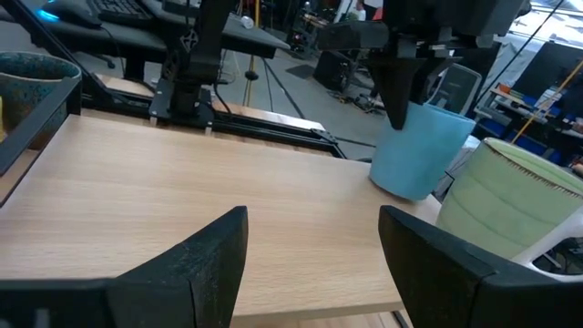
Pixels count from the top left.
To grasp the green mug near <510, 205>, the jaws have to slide right.
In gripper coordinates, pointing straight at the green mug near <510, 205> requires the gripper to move down.
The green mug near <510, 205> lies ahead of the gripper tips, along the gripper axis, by 10.2 cm.
